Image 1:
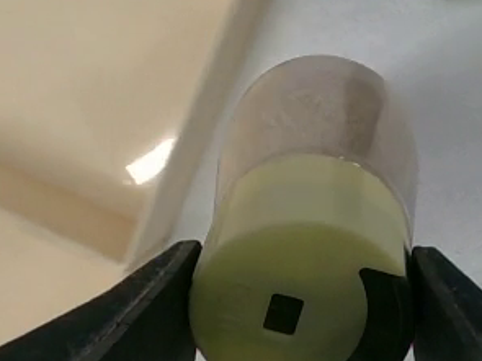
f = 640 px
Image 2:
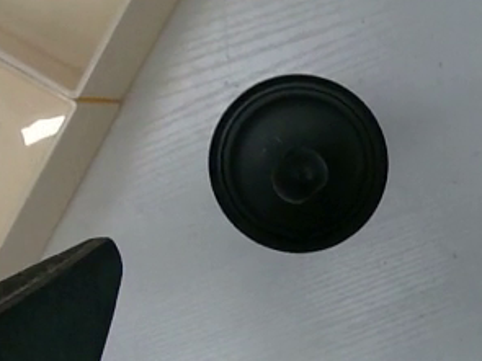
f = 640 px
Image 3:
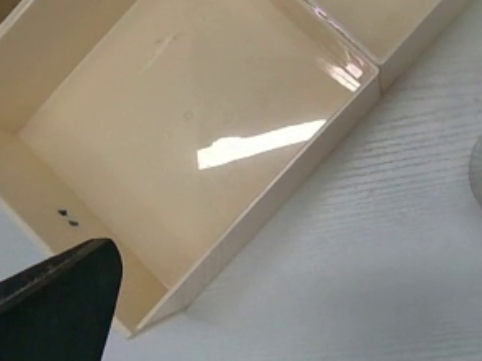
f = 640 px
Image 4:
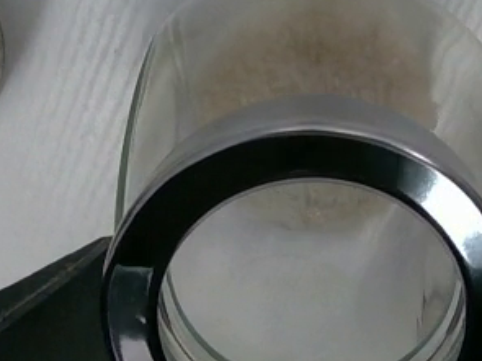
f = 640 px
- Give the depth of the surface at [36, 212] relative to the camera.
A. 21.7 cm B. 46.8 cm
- A
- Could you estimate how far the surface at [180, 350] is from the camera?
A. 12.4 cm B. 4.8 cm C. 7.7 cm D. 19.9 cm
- A
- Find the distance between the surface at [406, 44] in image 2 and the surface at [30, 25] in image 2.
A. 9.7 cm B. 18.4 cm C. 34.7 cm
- B
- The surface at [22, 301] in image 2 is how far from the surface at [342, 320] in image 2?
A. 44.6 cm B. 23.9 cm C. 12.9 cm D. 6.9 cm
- B
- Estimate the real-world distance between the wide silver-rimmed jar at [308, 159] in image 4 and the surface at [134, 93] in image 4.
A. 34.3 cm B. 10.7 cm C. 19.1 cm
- B
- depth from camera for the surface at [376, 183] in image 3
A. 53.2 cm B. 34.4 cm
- B
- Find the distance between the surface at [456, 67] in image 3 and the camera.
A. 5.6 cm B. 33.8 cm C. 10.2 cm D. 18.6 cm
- B
